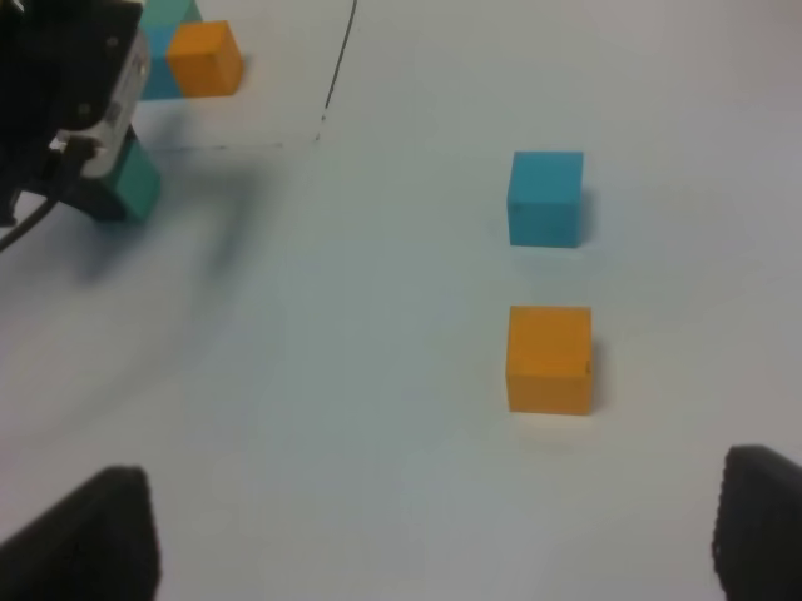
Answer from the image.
what sideways move puts the gripper in line with the held teal cube at (x=127, y=182)?
left 6.7 inches
Along the tool's pointing axis, how far past the tip is the held teal cube at (x=127, y=182)?
14.4 inches
